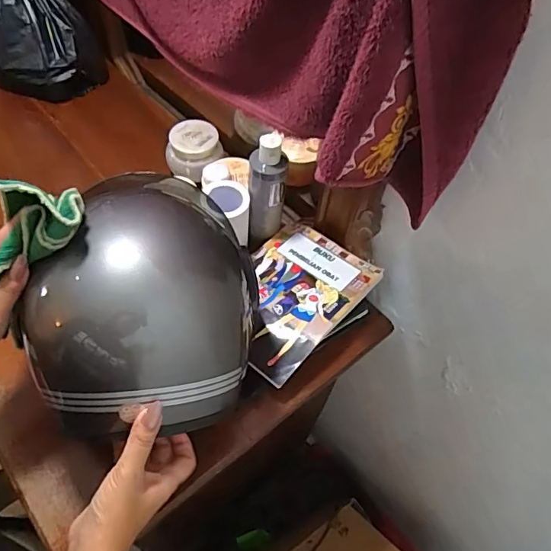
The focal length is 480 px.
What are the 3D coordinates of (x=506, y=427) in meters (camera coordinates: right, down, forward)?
(0.313, 0.209, 0.663)

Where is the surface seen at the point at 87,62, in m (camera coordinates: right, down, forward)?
(-0.336, -0.377, 0.850)

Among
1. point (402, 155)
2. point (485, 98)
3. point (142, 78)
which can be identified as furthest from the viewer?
point (142, 78)

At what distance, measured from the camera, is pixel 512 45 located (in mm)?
372

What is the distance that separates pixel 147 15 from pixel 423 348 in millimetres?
630

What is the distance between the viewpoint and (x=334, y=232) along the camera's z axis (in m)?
0.69

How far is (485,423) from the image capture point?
27.22 inches

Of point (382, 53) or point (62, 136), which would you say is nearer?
point (382, 53)

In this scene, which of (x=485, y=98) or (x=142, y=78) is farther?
(x=142, y=78)

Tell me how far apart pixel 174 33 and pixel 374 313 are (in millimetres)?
474

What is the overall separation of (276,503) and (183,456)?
0.80m

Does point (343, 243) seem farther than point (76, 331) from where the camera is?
Yes

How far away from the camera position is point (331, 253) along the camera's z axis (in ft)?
2.18

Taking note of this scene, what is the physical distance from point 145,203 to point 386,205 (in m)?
0.30

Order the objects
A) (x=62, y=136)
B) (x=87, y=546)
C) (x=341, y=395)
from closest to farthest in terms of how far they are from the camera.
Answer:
(x=87, y=546)
(x=62, y=136)
(x=341, y=395)

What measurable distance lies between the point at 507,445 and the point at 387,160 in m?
0.45

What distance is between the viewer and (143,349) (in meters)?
0.43

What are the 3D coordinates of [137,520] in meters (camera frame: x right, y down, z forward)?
(-0.112, 0.200, 0.374)

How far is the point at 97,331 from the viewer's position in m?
0.42

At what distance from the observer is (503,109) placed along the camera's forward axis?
0.43 m

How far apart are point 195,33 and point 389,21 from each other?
0.37 metres

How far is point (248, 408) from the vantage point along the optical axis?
1.800ft

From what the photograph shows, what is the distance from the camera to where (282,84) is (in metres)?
0.57
